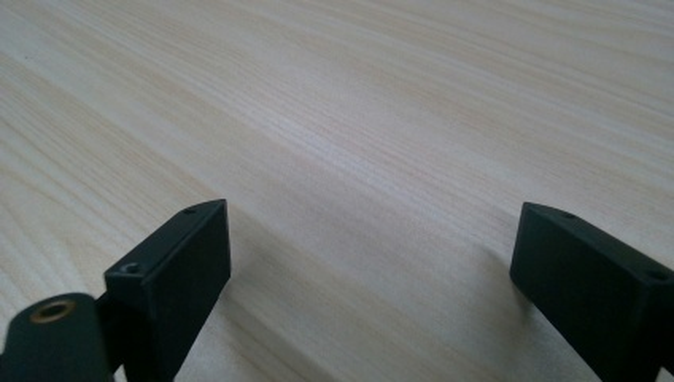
The spot at pixel x=242, y=66 and the spot at pixel x=662, y=207 differ in depth, and the closer of them is the spot at pixel x=662, y=207.
The depth of the spot at pixel x=234, y=121 is 132 millimeters.
The image puts the spot at pixel x=655, y=124 at a depth of 128 millimeters.
The spot at pixel x=493, y=207 is farther from the camera than the spot at pixel x=244, y=360 by 20 millimeters.
